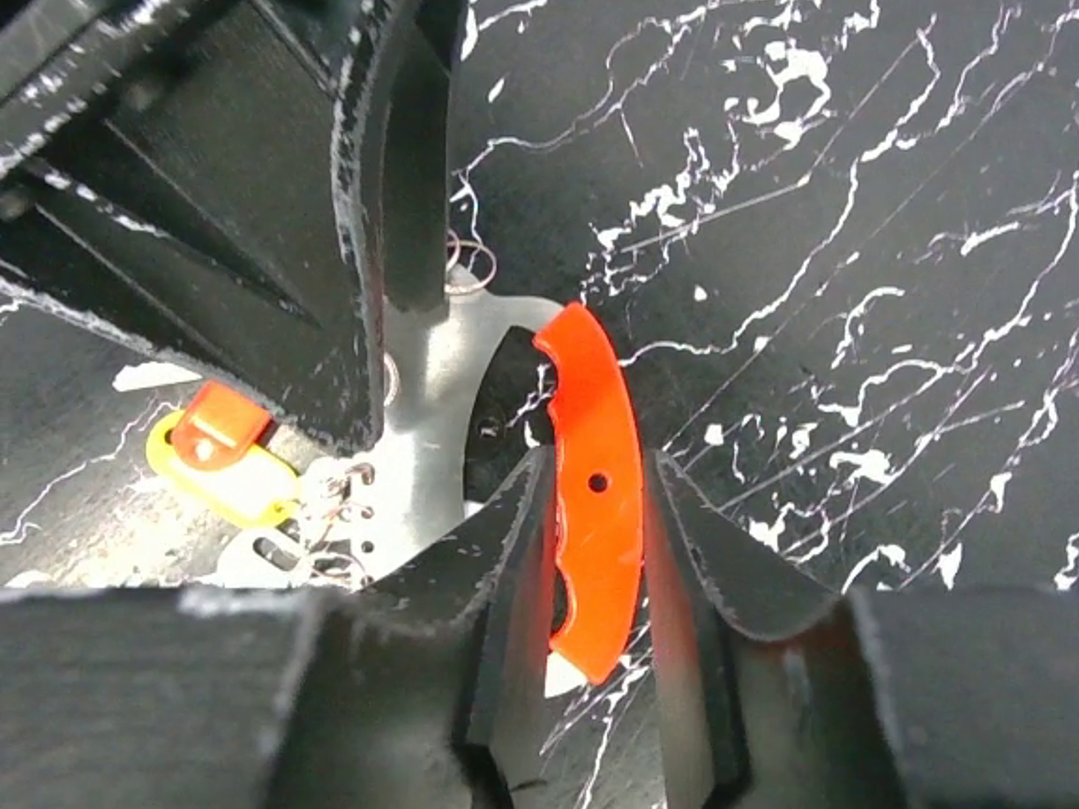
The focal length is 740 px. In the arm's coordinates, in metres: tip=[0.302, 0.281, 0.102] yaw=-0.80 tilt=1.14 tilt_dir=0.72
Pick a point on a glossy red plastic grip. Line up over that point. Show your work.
Glossy red plastic grip: pixel (596, 446)
Going straight down, the gripper lands at: (570, 502)
Gap right in the image ≈ 0.008 m
Gap up in the image ≈ 0.018 m
Image right, in the arm's axes = (cos(yaw), sin(yaw)) = (cos(-0.80), sin(-0.80)) = (0.697, -0.717)
Image up, in the arm's axes = (-sin(yaw), cos(yaw)) = (0.717, 0.697)
Move = gap right × image right + gap up × image up = 0.008 × (0.697, -0.717) + 0.018 × (0.717, 0.697) = (0.018, 0.007) m
Target = tip + move = (0.302, 0.281) + (0.018, 0.007) = (0.320, 0.288) m
Length of the move = √(0.018² + 0.007²) = 0.019 m
Lined up before moving (within 0.02 m)? 0.019 < 0.02, so yes
